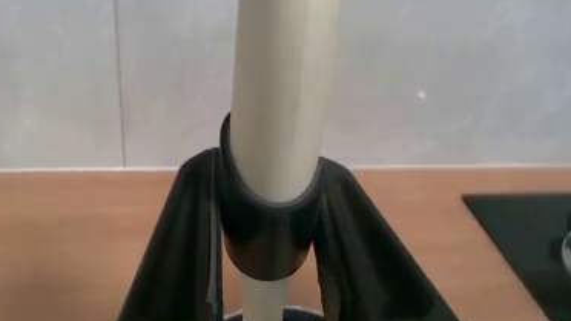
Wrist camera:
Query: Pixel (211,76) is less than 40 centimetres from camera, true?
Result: no
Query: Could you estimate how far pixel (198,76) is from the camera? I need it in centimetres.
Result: ~68.0 centimetres
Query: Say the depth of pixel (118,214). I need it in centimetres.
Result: ~63.2 centimetres
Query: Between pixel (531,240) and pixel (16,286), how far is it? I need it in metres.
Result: ~0.702 metres
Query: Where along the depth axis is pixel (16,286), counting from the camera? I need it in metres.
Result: ~0.506 metres
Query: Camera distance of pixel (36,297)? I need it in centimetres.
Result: ~50.1 centimetres
